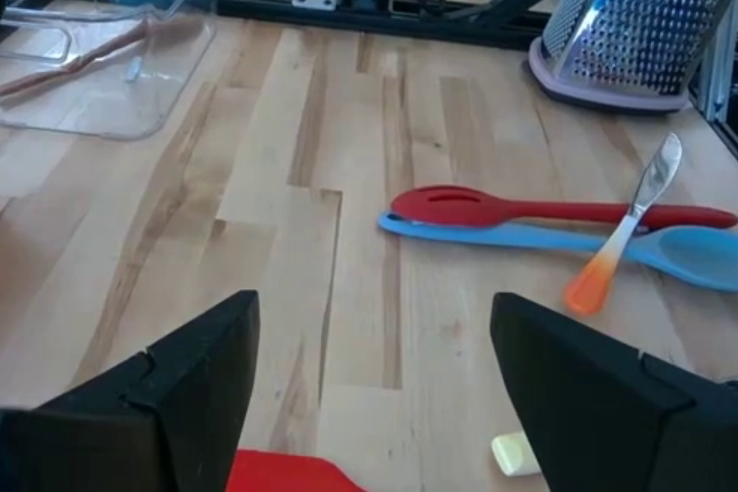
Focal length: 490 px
If only the gripper can be moved, which way, right or left, should it go in the camera image to line up with the red slotted spoon at (555, 210)?
(1) right (2) left
1

If a pan meant to centre the red slotted spoon at (555, 210) went the right way but far too far, which edge of the view would the red slotted spoon at (555, 210) drift toward, right or left?
(1) right (2) left
2

